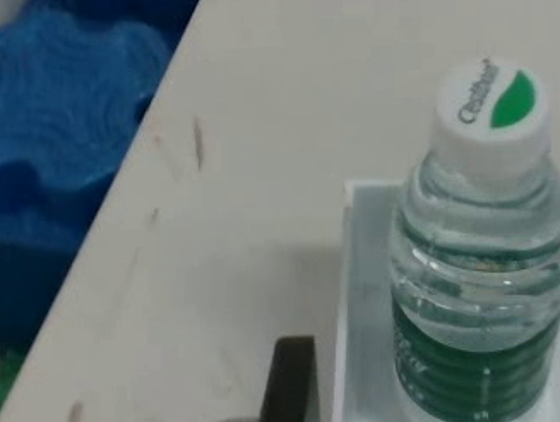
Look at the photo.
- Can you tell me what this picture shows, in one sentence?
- A clear bottle with a green label and a white cap stands in a pale tray on an off-white surface, with a dark object at the bottom edge and something blue at the upper left.
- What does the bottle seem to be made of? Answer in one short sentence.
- It seems to be made of clear plastic.
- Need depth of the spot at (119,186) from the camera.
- 50.5 cm.
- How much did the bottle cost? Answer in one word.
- Unknown
